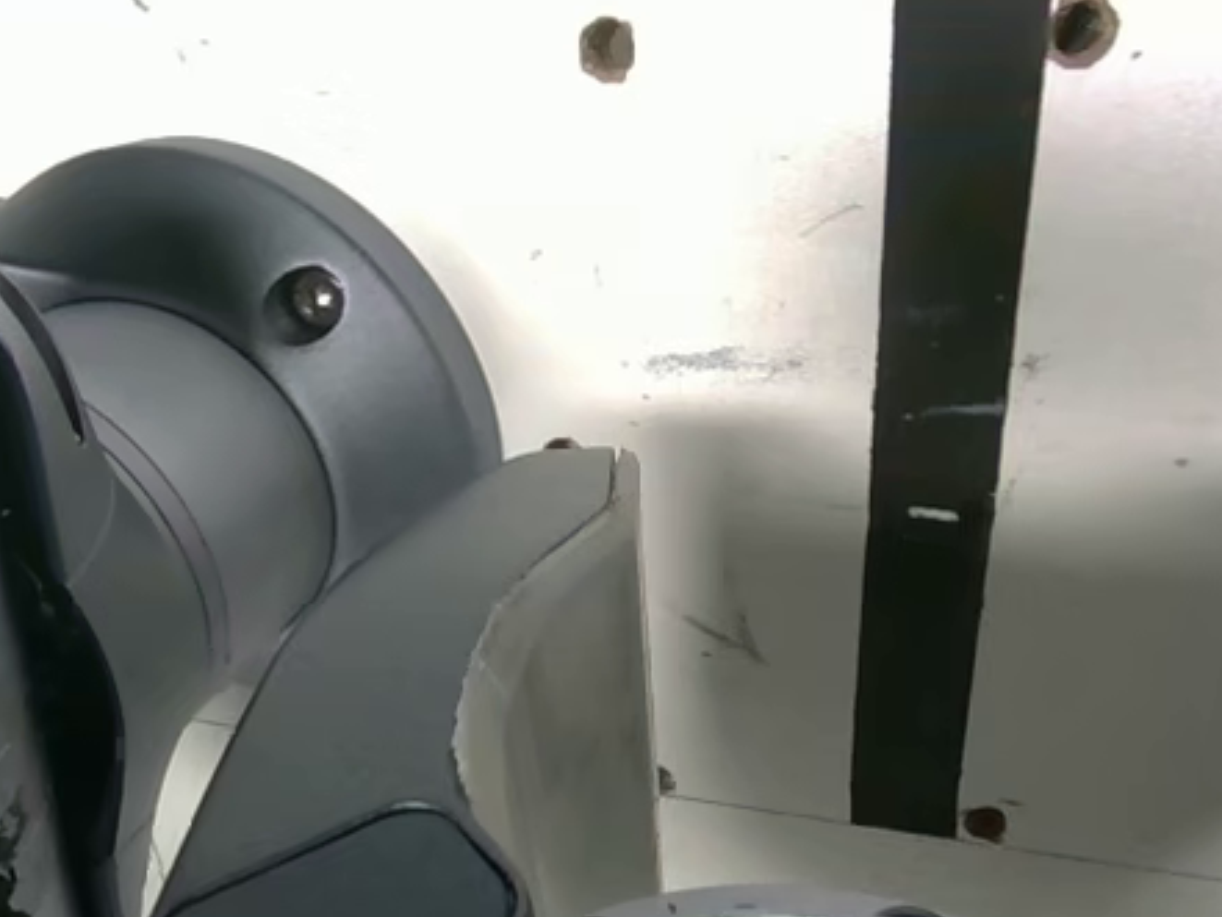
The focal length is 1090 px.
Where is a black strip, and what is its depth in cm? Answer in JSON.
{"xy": [957, 369], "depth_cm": 16.5}
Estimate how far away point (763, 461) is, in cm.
18.1
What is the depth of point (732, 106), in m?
0.155
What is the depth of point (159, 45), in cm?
17.4
